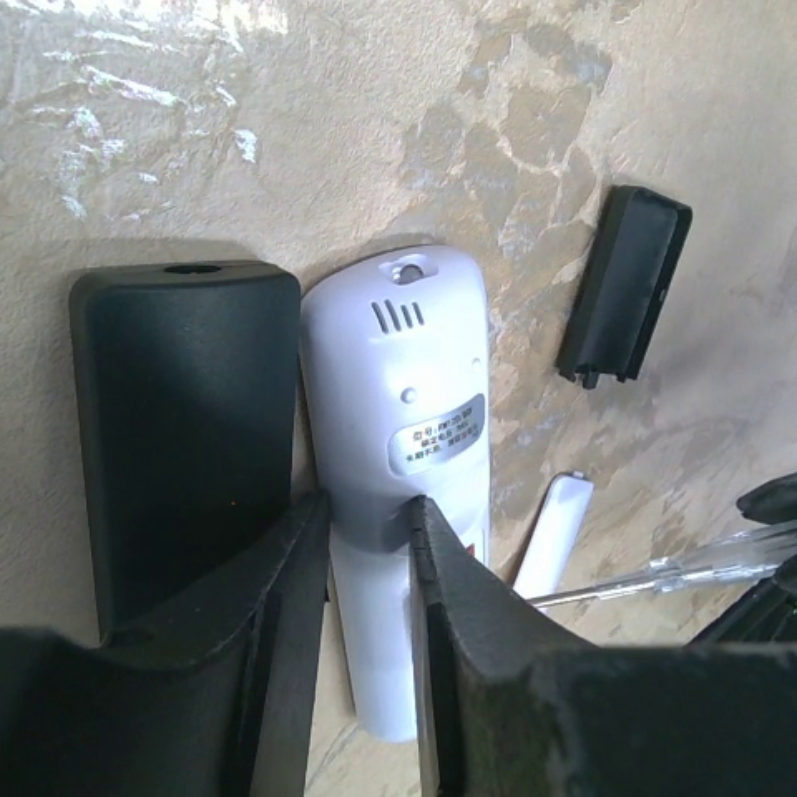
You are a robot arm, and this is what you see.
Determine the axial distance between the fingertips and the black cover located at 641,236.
8.0 cm ahead.
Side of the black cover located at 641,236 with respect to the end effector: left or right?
Right, judging by the image.
